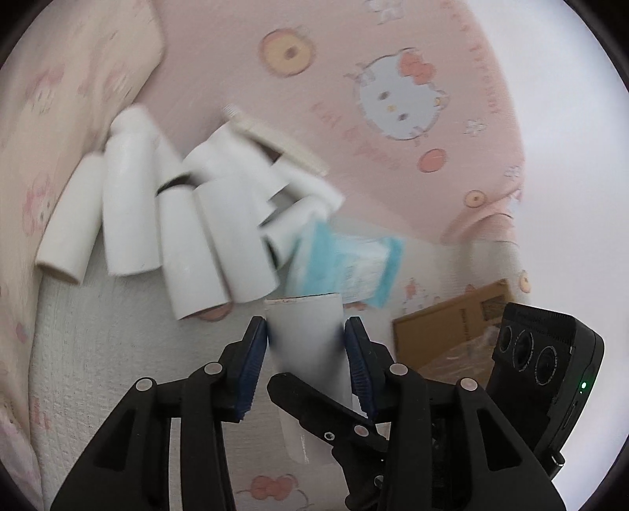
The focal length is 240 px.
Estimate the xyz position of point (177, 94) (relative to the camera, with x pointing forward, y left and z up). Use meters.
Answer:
(0.200, 0.156, 0.197)

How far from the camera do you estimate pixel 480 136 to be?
1.193 ft

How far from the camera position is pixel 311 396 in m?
0.10

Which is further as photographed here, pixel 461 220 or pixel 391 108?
pixel 461 220

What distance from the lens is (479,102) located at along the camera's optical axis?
0.951 ft

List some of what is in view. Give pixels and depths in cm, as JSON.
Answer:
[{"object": "brown cardboard box", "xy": [452, 334], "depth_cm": 27.4}, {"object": "pink Hello Kitty blanket", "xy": [393, 98], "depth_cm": 29.2}]

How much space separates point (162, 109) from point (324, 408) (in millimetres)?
317

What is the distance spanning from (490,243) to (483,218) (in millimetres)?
68

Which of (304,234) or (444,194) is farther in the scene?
(444,194)

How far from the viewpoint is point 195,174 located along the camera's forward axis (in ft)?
0.63

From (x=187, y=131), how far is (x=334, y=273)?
0.23m

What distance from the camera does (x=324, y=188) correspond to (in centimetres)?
28.7

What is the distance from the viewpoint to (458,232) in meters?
0.55

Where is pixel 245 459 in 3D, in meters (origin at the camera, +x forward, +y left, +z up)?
(0.151, 0.056, -0.170)

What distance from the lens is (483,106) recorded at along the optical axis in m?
0.30

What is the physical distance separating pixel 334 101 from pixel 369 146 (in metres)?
0.11

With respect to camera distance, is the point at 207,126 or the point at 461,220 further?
the point at 461,220

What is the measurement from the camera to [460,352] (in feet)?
0.84
